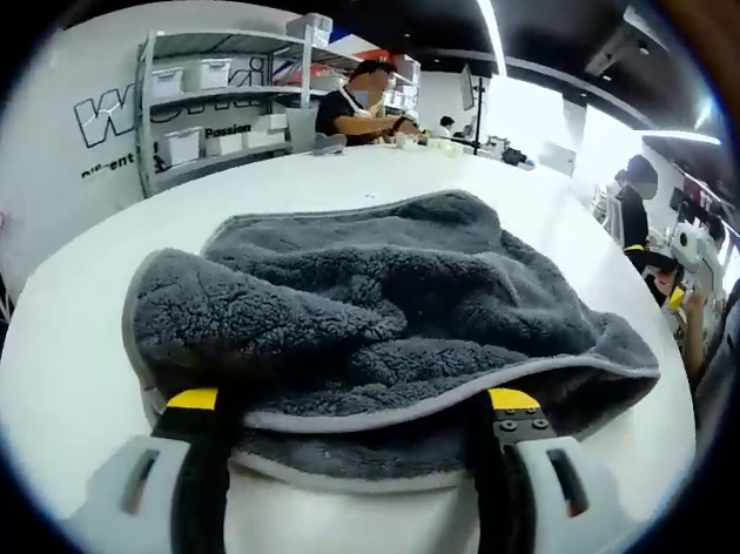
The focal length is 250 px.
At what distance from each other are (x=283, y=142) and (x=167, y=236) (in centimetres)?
222.7

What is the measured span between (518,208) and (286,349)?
553 millimetres

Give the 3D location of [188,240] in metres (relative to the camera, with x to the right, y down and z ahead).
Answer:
(-0.242, -0.050, 0.265)

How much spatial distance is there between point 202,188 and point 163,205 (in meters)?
0.120

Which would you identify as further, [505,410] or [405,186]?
[405,186]

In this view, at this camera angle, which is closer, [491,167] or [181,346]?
[181,346]

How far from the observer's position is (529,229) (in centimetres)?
36.2

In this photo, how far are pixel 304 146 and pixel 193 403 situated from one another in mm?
1715

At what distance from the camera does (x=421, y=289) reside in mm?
122

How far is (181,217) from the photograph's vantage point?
1.099ft

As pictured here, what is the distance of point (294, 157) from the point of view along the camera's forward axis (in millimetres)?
825

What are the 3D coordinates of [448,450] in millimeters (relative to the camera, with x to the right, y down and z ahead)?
(31, 67, 76)

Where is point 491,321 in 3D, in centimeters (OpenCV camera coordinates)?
(6.1, 2.2, 11.3)

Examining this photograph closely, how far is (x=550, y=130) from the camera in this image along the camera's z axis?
12.641 feet

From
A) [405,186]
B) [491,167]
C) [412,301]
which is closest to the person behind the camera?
[412,301]

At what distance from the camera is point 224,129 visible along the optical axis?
2123 millimetres

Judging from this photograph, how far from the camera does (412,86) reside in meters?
4.408

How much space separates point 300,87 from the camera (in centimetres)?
202.3

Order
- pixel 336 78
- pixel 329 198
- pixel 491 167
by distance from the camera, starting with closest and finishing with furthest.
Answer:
1. pixel 329 198
2. pixel 491 167
3. pixel 336 78

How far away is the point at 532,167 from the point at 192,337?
4.012 m

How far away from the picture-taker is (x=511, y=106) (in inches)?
160.19

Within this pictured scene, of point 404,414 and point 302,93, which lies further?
point 302,93

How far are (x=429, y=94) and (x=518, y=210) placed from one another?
6.178 m
